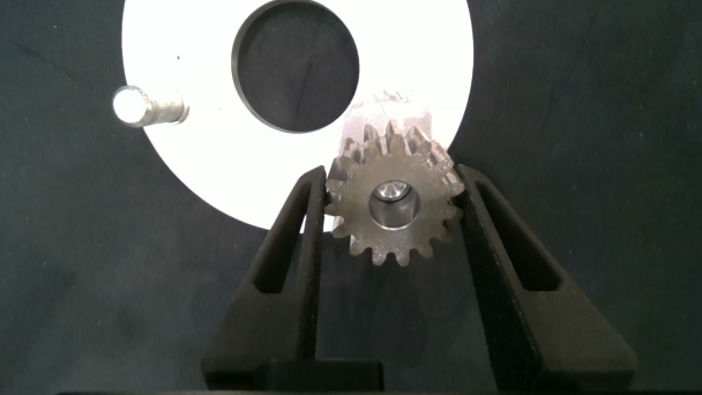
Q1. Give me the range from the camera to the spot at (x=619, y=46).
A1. The spot at (x=619, y=46) lies at roughly 0.144 m from the camera.

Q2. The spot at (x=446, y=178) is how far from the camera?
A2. From the lens, the spot at (x=446, y=178) is about 0.107 m away.

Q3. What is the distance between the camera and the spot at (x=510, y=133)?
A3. The z-distance from the camera to the spot at (x=510, y=133) is 0.156 m.

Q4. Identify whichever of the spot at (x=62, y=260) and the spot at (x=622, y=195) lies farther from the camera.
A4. Between the spot at (x=62, y=260) and the spot at (x=622, y=195), the more distant from the lens is the spot at (x=62, y=260).

